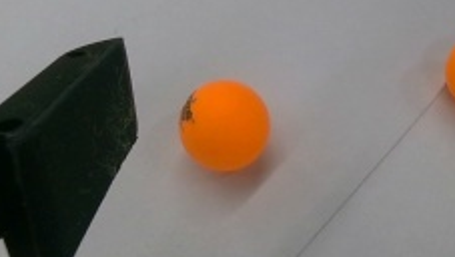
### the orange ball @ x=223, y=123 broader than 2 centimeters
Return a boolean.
True

